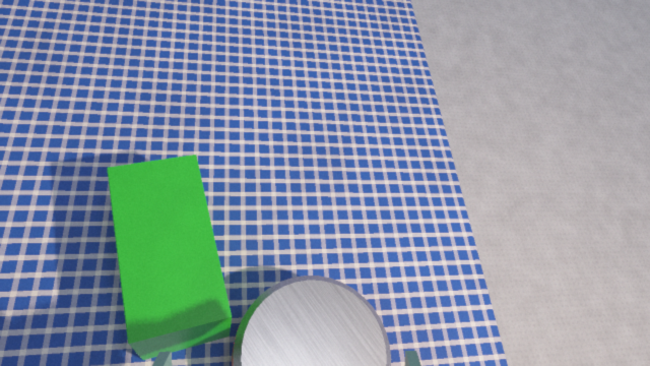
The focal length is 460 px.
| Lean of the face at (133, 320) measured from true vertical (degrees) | 90 |
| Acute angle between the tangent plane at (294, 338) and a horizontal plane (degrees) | 0 |
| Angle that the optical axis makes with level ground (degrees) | 59 |
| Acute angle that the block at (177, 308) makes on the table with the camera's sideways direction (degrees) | 72 |
